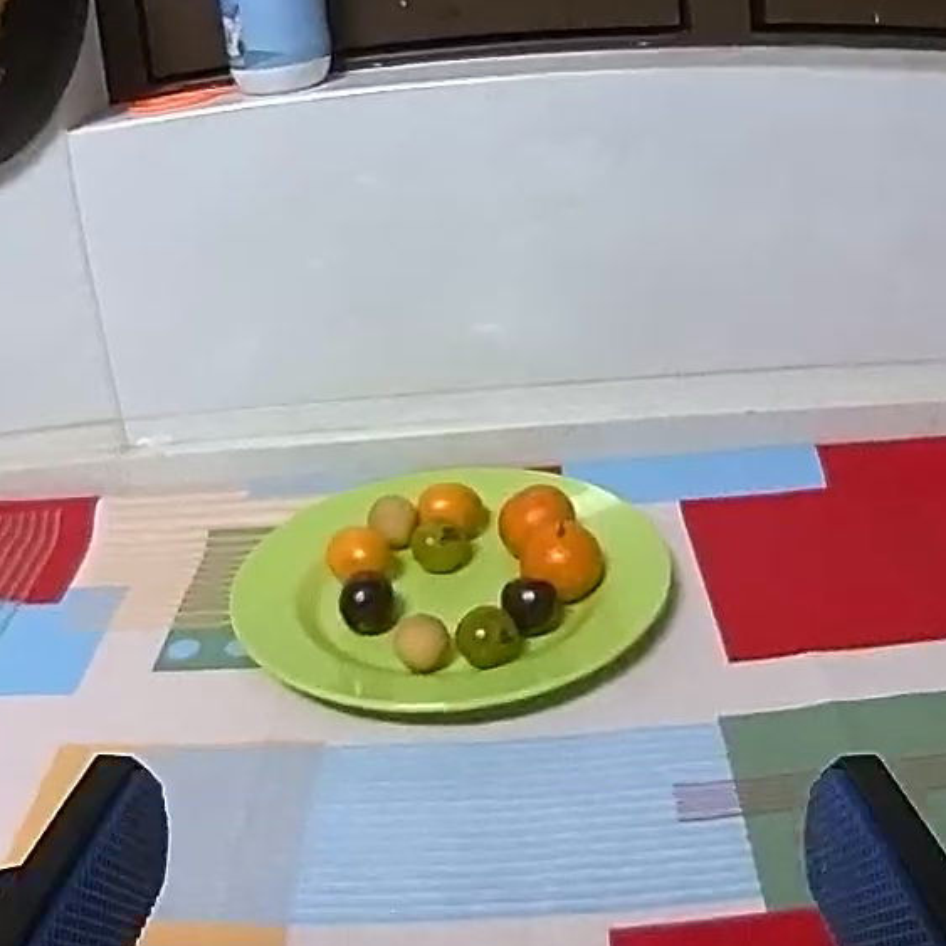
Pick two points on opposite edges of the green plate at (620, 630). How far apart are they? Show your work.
Actual span ≈ 21.9 cm
Edge pixels: (229, 593), (674, 593)
Span in the image = 674 − 229 = 445 px
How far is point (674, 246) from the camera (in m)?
0.57
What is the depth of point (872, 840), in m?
0.10
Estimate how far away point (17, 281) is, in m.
0.58
